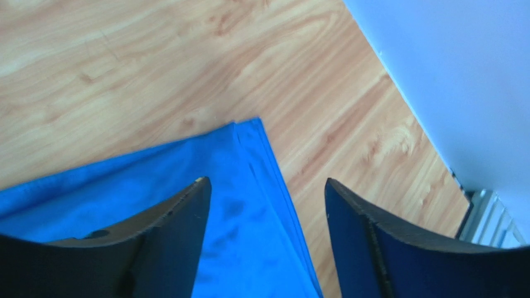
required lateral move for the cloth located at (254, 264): left
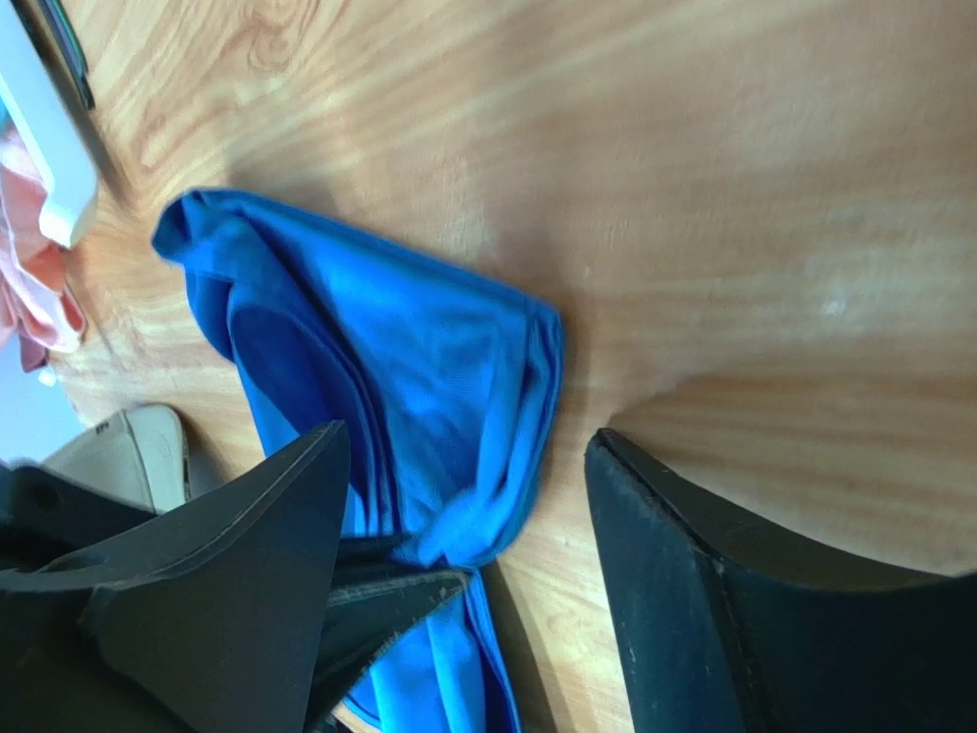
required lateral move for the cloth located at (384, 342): left
